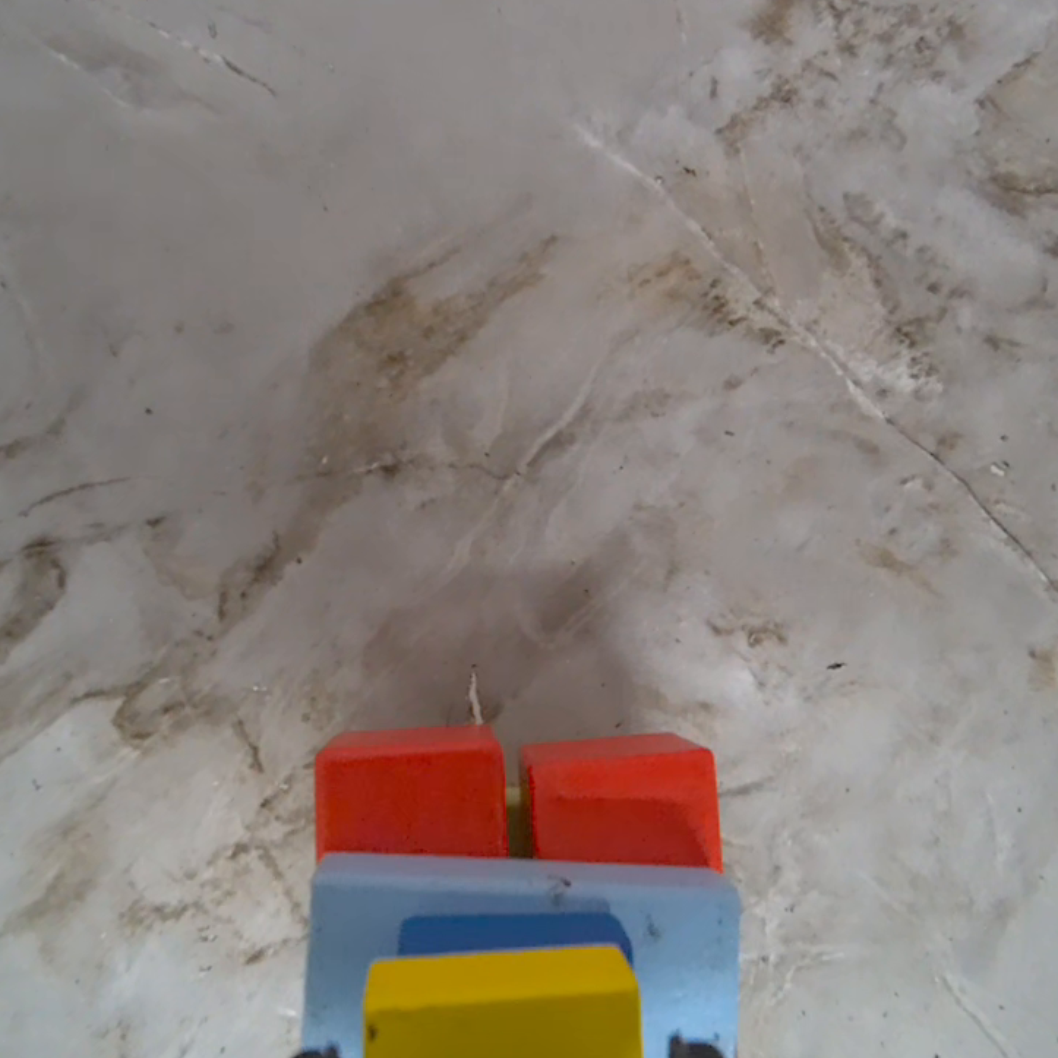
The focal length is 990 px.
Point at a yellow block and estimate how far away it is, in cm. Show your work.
Location: (492, 1035)
Endpoints: (364, 1037), (639, 1035)
Size in the image = √((639 − 364)² + (1037 − 1035)²) = 275 px
Real size ≈ 3.0 cm
Distance = focal length × real size / size in the image = 990 × 3.0 / 275 = 10.8 cm
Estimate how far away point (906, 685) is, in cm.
20.6
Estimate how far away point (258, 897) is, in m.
0.194
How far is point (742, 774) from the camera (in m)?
0.203
